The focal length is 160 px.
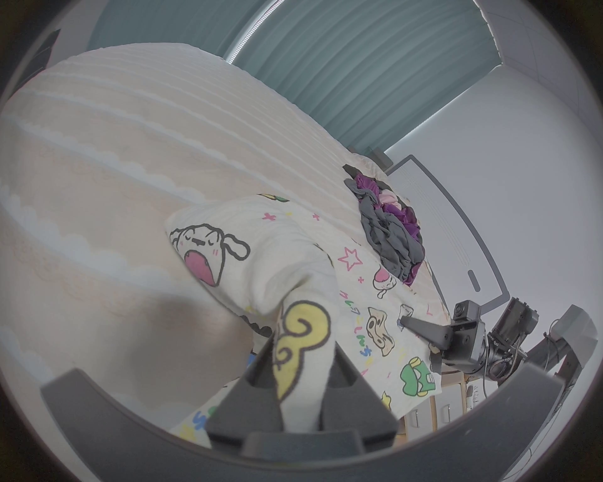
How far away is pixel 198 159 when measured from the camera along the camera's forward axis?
0.144 m

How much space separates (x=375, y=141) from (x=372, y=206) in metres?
1.624

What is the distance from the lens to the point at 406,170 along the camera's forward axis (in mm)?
1339

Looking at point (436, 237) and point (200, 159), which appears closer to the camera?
point (200, 159)

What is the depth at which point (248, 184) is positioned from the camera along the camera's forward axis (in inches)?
6.99

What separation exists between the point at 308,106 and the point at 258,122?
131.1 centimetres

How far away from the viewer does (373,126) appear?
139.7 cm

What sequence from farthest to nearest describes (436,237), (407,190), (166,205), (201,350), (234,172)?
(407,190)
(436,237)
(234,172)
(166,205)
(201,350)

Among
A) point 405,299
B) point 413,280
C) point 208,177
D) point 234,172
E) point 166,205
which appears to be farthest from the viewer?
point 413,280

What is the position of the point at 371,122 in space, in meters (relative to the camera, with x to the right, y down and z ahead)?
(0.731, -1.216, 1.365)

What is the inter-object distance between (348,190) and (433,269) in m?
1.019

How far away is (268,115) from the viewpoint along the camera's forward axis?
38.3cm

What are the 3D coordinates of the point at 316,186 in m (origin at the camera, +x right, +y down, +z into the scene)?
(0.032, -0.107, 0.313)

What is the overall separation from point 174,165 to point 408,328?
32.8cm

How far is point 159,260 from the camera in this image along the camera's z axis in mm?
79

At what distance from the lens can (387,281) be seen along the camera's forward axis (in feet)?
0.638

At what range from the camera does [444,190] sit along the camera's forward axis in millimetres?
1024

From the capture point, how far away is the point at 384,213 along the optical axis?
418 mm

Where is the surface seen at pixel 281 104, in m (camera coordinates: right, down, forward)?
(-0.087, -0.617, 0.602)

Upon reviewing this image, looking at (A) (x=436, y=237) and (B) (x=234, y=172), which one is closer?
(B) (x=234, y=172)

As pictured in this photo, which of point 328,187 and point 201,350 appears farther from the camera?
point 328,187

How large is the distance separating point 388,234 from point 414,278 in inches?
5.59

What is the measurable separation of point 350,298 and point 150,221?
0.611 ft
